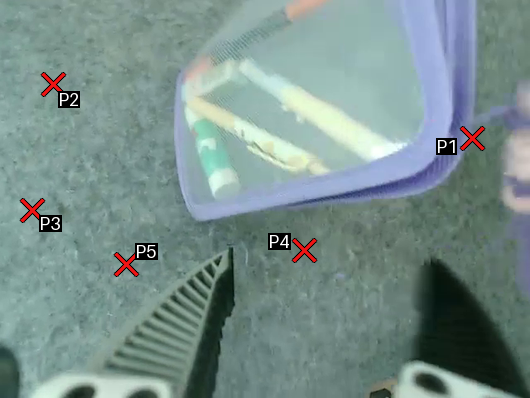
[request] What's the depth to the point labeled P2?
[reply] 28.6cm
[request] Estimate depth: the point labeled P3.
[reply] 27.1cm
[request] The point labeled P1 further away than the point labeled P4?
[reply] Yes
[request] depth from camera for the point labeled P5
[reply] 28.0cm
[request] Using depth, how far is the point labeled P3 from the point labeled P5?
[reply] 7.7cm
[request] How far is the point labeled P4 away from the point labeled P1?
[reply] 20.1cm
